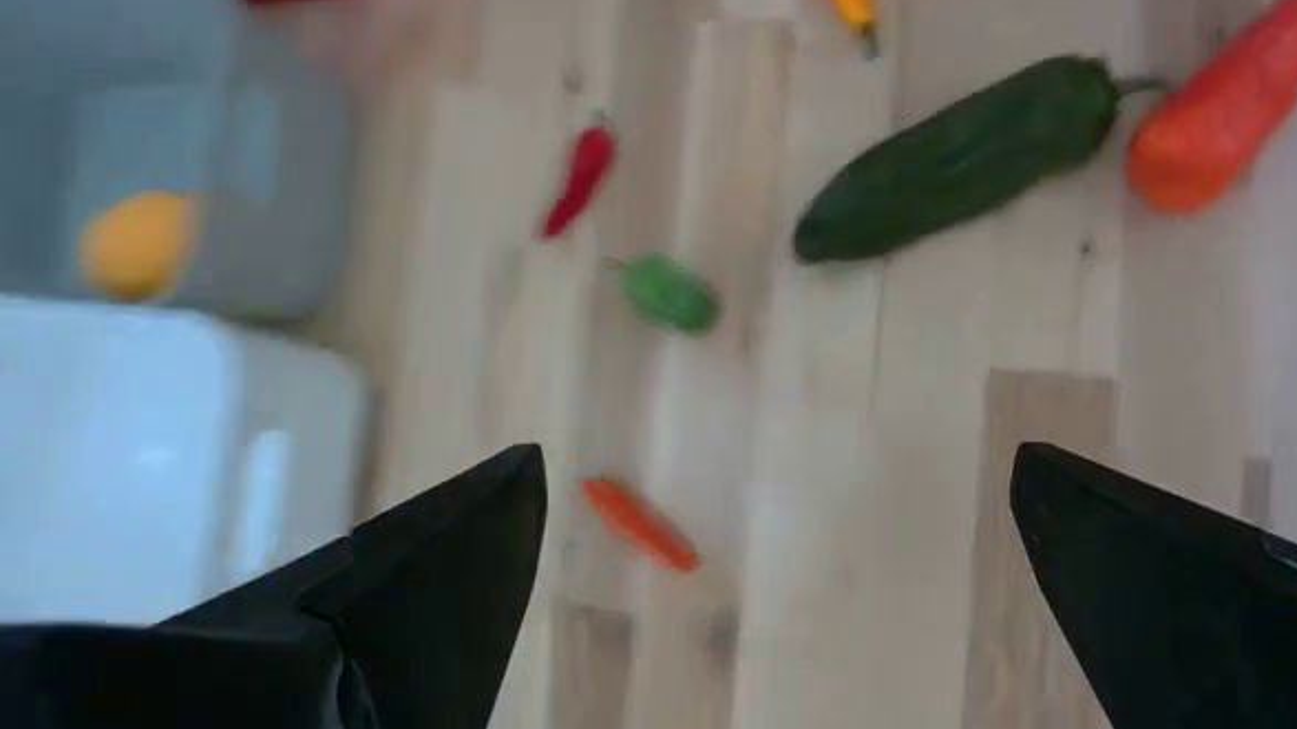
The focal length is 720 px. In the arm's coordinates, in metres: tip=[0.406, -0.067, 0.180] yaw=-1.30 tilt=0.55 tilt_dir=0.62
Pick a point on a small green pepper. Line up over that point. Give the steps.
Small green pepper: pixel (670, 294)
Where the gripper would land: (835, 475)
Error right in the image: about -0.063 m
Error up in the image: about 0.072 m
Image right, in the arm's axes = (cos(yaw), sin(yaw)) = (cos(-1.30), sin(-1.30)) = (0.267, -0.964)
Image up, in the arm's axes = (-sin(yaw), cos(yaw)) = (0.964, 0.267)
Move = error right * image right + error up * image up = -0.063 * (0.267, -0.964) + 0.072 * (0.964, 0.267) = (0.053, 0.080) m
New position = tip + move = (0.406, -0.067) + (0.053, 0.080) = (0.459, 0.013) m
Length of the move = sqrt(0.053^2 + 0.080^2) = 0.096 m
Already lined up (within 0.02 m)? 0.096 >= 0.02, so no
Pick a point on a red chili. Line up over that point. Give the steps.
Red chili: pixel (591, 157)
Where the gripper would land: (835, 475)
Error right in the image: about -0.102 m
Error up in the image: about 0.137 m
Image right, in the arm's axes = (cos(yaw), sin(yaw)) = (cos(-1.30), sin(-1.30)) = (0.267, -0.964)
Image up, in the arm's axes = (-sin(yaw), cos(yaw)) = (0.964, 0.267)
Move = error right * image right + error up * image up = -0.102 * (0.267, -0.964) + 0.137 * (0.964, 0.267) = (0.105, 0.135) m
New position = tip + move = (0.406, -0.067) + (0.105, 0.135) = (0.511, 0.068) m
Length of the move = sqrt(0.105^2 + 0.135^2) = 0.171 m
Already lined up (within 0.02 m)? 0.171 >= 0.02, so no
